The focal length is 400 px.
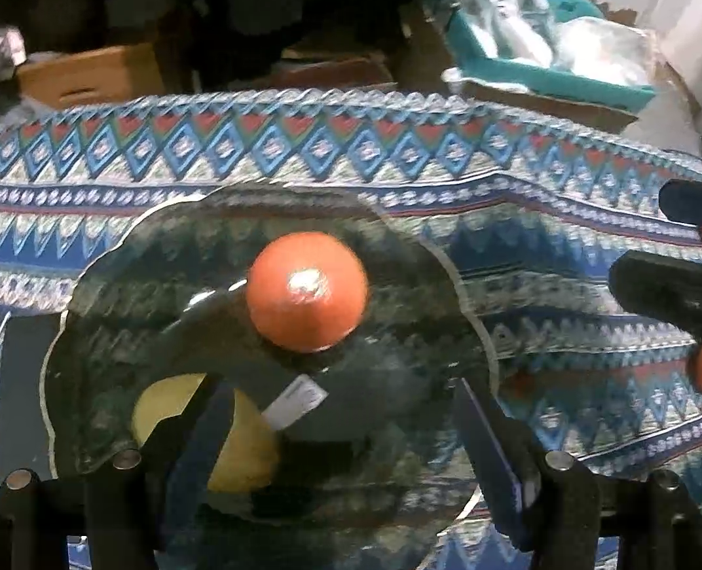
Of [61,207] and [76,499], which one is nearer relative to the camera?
[76,499]

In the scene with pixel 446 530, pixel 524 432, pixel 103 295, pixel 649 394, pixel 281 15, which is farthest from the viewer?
pixel 281 15

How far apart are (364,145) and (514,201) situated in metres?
0.122

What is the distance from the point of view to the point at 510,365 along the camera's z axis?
23.3cm

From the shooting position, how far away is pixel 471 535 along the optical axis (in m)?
0.200

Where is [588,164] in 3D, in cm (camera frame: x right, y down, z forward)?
(22.5, -11.2, 32.0)

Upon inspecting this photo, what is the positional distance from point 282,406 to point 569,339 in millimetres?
190

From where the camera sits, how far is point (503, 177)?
274 mm

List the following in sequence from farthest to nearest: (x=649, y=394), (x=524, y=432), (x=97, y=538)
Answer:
(x=649, y=394), (x=524, y=432), (x=97, y=538)

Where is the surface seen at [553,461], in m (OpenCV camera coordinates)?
(0.044, 0.039, 0.074)

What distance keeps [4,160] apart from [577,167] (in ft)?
1.702

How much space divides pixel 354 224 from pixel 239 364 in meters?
0.110

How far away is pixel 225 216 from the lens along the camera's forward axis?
271mm

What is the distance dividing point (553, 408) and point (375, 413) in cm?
11.0

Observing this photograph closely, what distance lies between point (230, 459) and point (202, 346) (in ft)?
0.296

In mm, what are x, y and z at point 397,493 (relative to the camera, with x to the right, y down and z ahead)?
(28, 124, 214)

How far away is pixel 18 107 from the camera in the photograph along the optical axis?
516mm

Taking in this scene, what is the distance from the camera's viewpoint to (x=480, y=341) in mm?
201

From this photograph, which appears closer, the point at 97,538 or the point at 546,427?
the point at 97,538

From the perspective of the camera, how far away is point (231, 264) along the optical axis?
10.30 inches

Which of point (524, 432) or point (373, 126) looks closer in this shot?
point (524, 432)

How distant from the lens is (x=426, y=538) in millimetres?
199

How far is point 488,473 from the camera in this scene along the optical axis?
0.273 ft
